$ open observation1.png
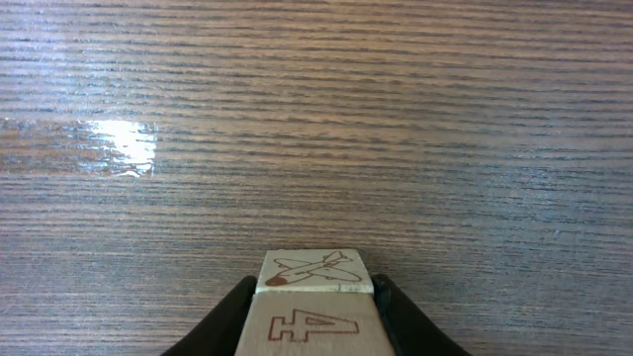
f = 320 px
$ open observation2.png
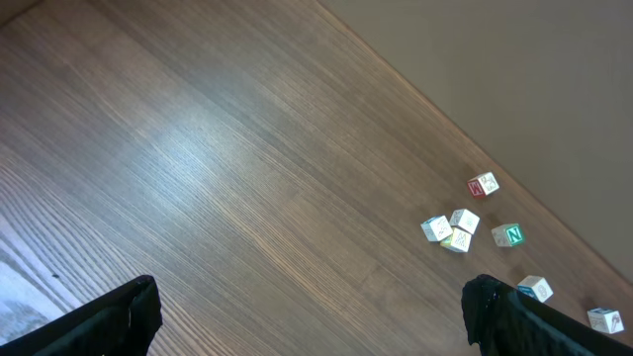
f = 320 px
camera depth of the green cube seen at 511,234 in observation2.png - 0.515 m
